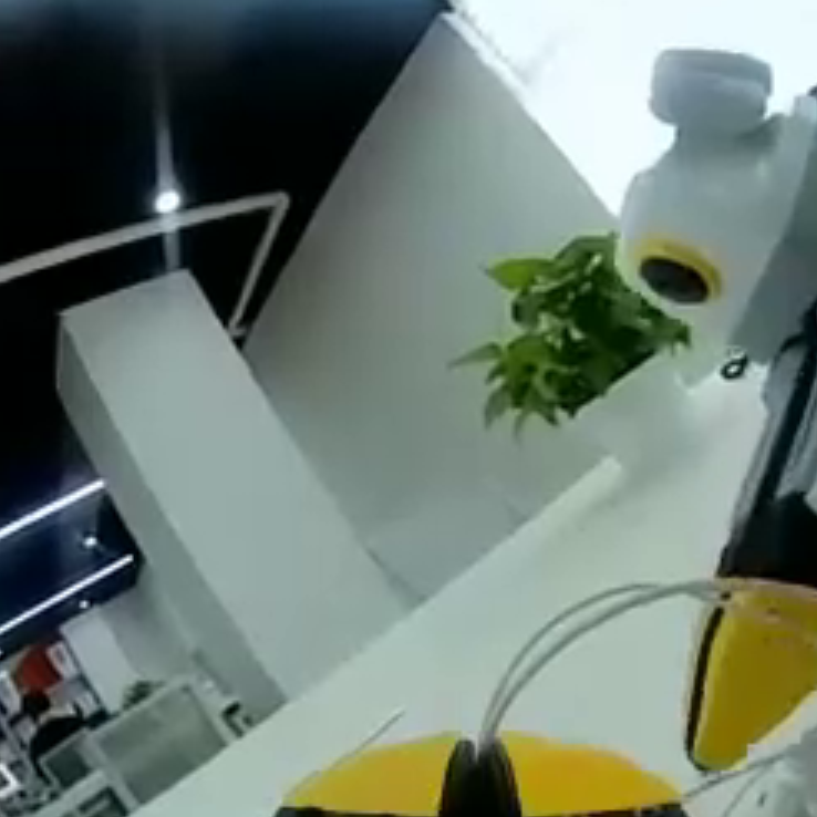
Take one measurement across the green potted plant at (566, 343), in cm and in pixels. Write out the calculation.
Actual span ≈ 23.3 cm
Edges: (512, 260), (601, 396)
Span in the image = √((601 − 512)² + (396 − 260)²) = 163 px
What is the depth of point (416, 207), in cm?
314.2
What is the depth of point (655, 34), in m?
2.220
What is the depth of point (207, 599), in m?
2.726
